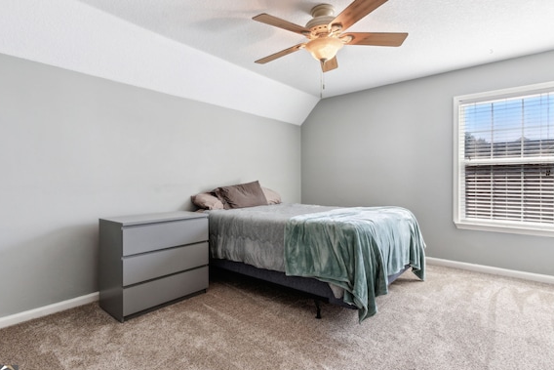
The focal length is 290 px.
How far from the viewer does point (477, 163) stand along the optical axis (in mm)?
3459

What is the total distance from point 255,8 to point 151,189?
198 centimetres

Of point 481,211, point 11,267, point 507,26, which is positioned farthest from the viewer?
point 481,211

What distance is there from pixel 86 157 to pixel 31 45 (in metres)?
0.92

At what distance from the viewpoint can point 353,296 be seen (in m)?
2.01

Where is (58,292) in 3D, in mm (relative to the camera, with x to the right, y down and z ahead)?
(-1818, 887, 2354)

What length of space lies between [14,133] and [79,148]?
17.3 inches

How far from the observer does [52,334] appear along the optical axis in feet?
6.53

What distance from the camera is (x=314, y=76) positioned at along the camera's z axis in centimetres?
369

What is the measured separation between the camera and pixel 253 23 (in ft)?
7.79

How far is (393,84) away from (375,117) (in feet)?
1.62

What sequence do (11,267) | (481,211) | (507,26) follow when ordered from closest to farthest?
(11,267), (507,26), (481,211)

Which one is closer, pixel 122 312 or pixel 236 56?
pixel 122 312

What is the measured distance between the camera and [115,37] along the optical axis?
2.38 meters

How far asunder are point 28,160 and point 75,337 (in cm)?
137

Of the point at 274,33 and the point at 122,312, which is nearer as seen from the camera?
the point at 122,312

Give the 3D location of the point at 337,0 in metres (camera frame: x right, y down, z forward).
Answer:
(0.44, -1.35, 2.09)

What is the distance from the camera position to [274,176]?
453cm

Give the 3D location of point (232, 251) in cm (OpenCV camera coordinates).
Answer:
(-43, 63, 277)

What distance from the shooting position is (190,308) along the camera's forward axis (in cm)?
241

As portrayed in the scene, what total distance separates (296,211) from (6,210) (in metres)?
2.45

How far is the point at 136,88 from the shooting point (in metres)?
2.84
